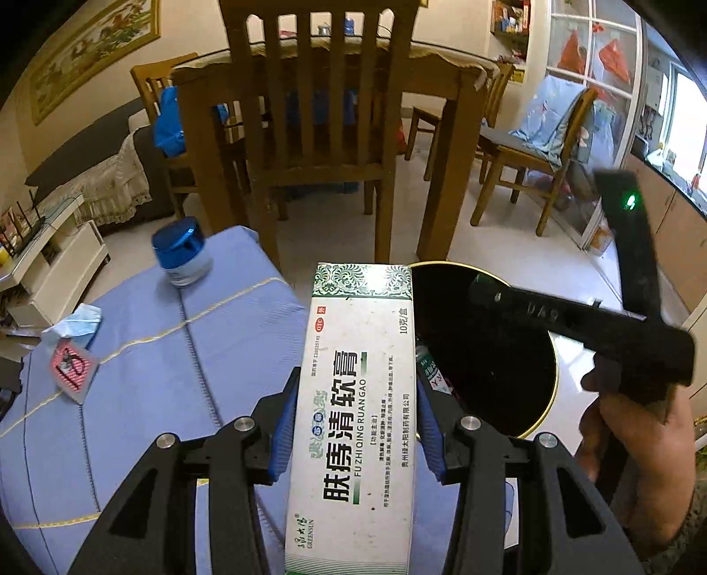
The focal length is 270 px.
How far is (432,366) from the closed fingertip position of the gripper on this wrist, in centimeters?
27.1

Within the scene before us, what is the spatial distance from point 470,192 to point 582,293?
87.9cm

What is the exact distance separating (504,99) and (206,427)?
2289 millimetres

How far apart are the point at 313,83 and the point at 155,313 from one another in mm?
553

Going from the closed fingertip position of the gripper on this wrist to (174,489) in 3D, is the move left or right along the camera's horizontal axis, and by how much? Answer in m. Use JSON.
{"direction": "left", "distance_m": 0.047}

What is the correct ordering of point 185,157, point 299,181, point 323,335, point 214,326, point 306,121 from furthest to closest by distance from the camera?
point 185,157, point 299,181, point 306,121, point 214,326, point 323,335

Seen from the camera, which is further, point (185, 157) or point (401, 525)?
point (185, 157)

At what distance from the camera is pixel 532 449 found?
6.2 centimetres

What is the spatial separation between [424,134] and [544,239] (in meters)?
1.294

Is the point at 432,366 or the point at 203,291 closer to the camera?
the point at 203,291

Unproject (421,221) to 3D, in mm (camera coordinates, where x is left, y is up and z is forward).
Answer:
(-311, 393, 1199)

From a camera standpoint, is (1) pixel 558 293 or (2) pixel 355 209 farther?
(2) pixel 355 209

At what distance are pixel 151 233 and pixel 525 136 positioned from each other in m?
2.147

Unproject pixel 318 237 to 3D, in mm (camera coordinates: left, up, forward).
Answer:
(149, 280, 1082)

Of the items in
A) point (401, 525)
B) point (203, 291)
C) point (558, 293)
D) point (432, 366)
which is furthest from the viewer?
point (558, 293)

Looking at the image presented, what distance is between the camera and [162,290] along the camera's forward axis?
0.259 meters

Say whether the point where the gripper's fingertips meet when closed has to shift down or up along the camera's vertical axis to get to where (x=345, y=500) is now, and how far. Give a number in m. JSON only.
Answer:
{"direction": "down", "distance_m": 0.032}

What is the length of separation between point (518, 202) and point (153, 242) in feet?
6.035

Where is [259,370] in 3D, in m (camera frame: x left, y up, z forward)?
(0.077, -0.052, 0.206)

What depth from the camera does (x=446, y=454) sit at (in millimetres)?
66

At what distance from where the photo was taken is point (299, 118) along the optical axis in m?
0.534

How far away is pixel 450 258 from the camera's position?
1.020 m

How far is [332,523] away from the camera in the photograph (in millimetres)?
71

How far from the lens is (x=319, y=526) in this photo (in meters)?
0.070

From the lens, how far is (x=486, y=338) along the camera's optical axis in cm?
36.2

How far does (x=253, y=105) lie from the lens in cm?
47.0

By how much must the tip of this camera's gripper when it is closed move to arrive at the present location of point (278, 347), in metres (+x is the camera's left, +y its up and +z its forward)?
(0.064, -0.001, 0.090)
